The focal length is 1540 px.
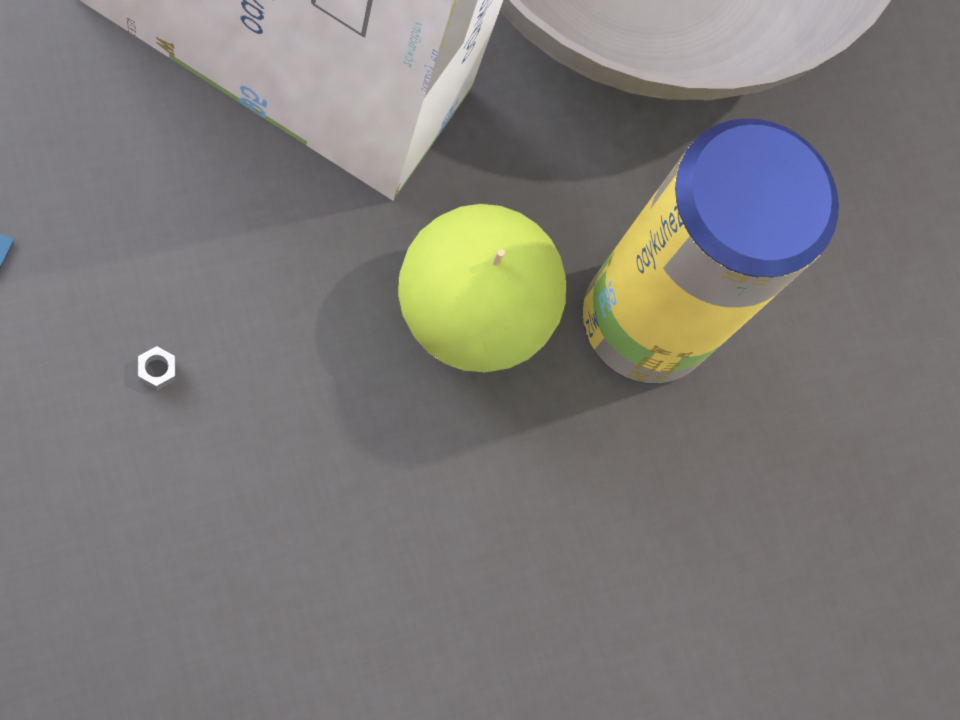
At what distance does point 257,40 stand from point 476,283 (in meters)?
0.116

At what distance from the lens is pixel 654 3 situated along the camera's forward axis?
63.8cm

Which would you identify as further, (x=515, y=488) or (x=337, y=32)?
(x=515, y=488)

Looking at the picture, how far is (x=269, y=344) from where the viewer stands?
57.4cm

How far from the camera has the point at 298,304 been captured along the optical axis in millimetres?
580

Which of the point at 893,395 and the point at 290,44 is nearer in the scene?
the point at 290,44

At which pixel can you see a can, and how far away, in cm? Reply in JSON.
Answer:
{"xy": [710, 249], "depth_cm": 47.0}

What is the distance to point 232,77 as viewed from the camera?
58.2 cm

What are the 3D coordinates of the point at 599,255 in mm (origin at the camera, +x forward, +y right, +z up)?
(607, 47, 41)

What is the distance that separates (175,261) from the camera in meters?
0.577

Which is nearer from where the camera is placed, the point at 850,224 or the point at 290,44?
the point at 290,44

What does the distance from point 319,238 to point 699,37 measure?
0.594 ft

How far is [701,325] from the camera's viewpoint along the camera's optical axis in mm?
520

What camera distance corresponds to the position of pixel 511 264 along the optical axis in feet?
1.766

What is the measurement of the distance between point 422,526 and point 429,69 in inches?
6.71

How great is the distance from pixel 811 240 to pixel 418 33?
0.137 m

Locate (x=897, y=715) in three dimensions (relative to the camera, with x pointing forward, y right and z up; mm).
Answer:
(575, 156, -133)

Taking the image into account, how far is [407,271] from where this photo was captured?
1.807ft
